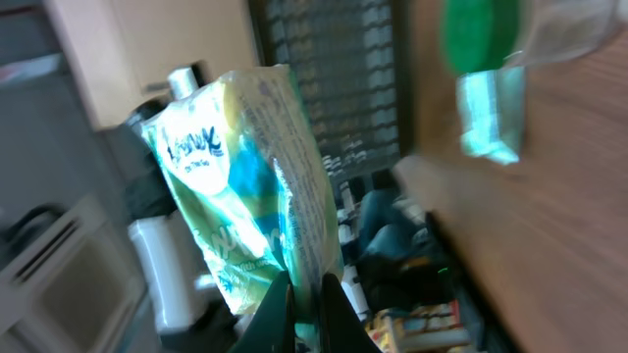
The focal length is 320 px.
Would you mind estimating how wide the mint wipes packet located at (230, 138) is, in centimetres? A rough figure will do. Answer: 4 cm
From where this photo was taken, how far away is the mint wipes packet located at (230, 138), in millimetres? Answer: 73 mm
